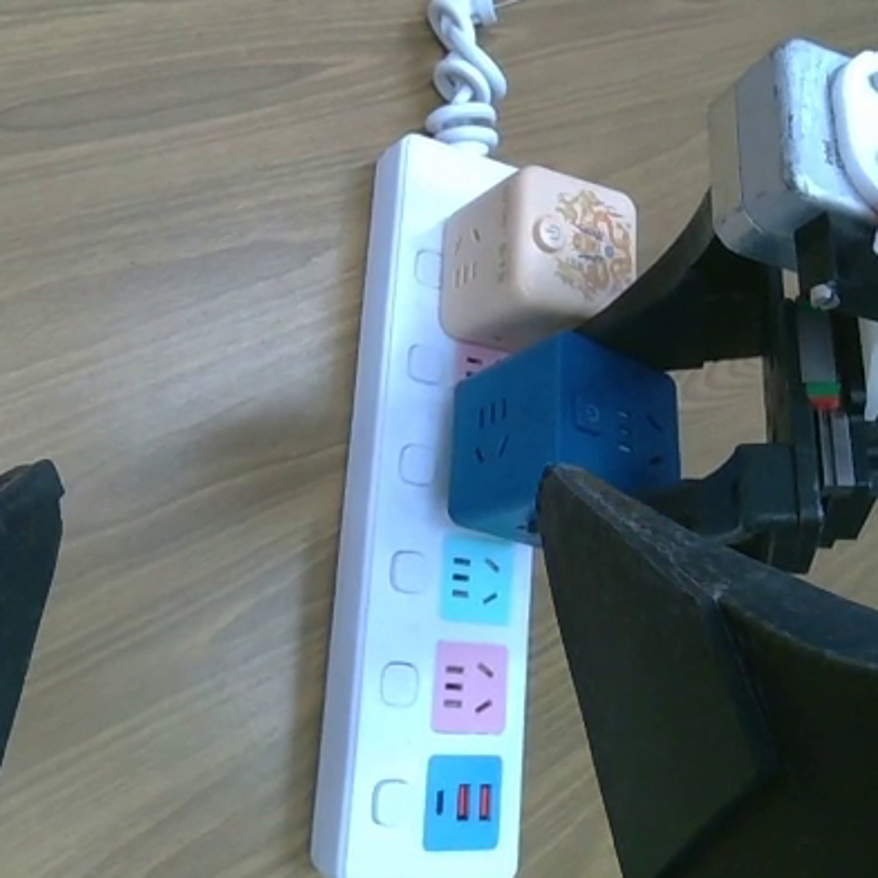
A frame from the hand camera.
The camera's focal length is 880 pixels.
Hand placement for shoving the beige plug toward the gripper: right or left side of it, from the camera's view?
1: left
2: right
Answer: 2
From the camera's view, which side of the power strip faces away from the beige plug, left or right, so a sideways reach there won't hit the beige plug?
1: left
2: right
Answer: 1
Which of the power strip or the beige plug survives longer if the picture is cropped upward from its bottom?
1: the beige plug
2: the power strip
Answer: 1
